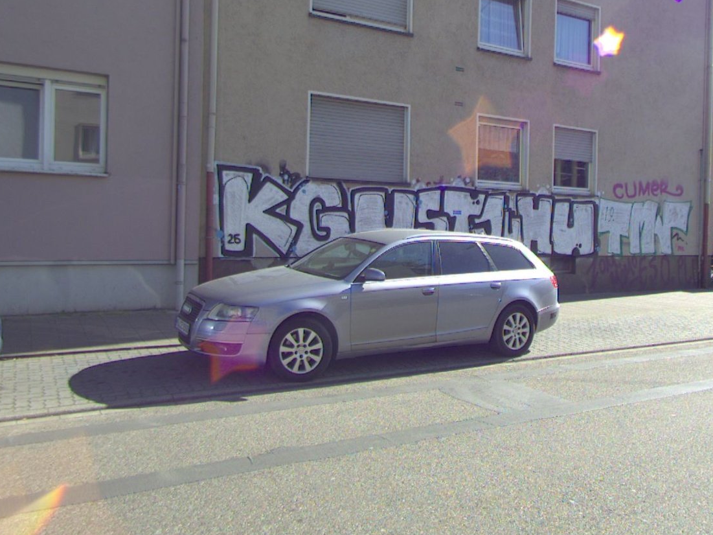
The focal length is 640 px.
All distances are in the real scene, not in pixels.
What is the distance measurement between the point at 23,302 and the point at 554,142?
35.0 ft

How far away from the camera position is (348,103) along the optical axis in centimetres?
1159

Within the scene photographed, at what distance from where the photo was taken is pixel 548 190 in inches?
543

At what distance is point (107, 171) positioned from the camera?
31.6 ft

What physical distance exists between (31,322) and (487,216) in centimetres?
845

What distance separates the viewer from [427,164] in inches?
484

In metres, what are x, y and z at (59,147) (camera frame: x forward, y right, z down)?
(9.59, -4.38, -1.71)

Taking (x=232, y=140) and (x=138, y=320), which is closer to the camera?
(x=138, y=320)

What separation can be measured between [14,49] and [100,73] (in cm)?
114

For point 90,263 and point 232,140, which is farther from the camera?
point 232,140

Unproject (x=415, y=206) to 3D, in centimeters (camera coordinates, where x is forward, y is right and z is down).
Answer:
(1224, 115, -113)

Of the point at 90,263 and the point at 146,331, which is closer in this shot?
the point at 146,331

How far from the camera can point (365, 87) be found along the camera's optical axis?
37.9 feet

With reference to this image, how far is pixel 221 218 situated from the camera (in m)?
10.5

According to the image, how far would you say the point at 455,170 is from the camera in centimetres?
1258

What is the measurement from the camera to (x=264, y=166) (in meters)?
10.8

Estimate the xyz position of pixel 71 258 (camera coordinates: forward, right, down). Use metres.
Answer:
(9.51, -4.12, -0.15)

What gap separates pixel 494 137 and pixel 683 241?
6537 millimetres

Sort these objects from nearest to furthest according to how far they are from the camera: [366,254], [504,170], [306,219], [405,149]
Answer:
[366,254], [306,219], [405,149], [504,170]

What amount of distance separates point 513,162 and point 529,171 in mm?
396

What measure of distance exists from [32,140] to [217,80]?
111 inches

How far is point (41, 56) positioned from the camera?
9164mm

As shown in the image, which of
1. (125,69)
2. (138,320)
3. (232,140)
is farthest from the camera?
(232,140)
